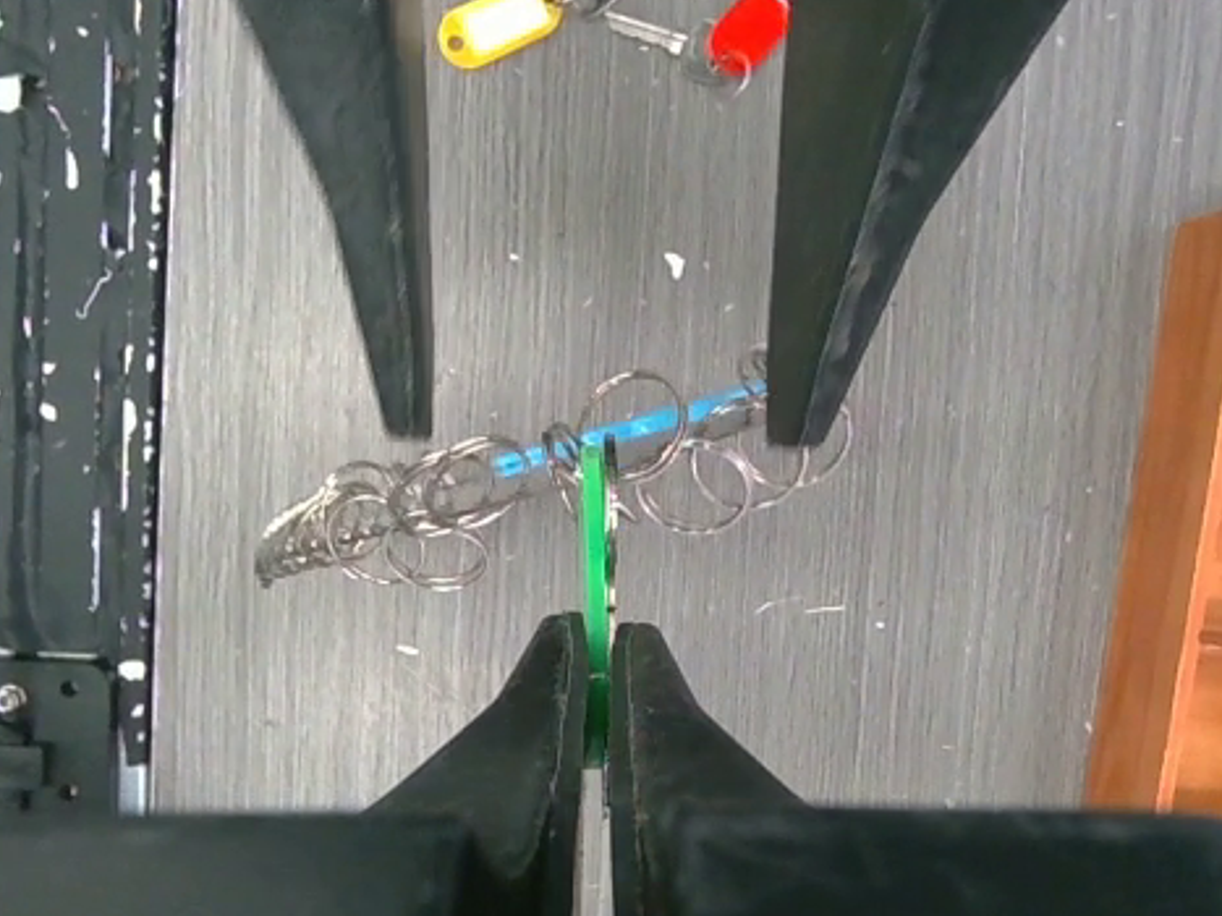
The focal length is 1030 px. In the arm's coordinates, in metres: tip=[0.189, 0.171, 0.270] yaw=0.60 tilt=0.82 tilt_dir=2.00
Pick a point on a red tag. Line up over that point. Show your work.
Red tag: pixel (749, 32)
Spot straight below the gripper: (496, 515)
Offset right in the image ~ 0.098 m
Offset up in the image ~ 0.186 m
Image right, in the arm's axes = (cos(yaw), sin(yaw)) = (cos(0.60), sin(0.60)) = (0.825, 0.565)
Image up, in the arm's axes = (-sin(yaw), cos(yaw)) = (-0.565, 0.825)
Move = offset right * image right + offset up * image up = 0.098 * (0.825, 0.565) + 0.186 * (-0.565, 0.825) = (-0.024, 0.209) m
Target = tip + move = (0.189, 0.171) + (-0.024, 0.209) = (0.165, 0.380) m
Distance to move = sqrt((-0.024)**2 + 0.209**2) = 0.210 m
Lined up before moving (within 0.02 m)? 0.210 >= 0.02, so no
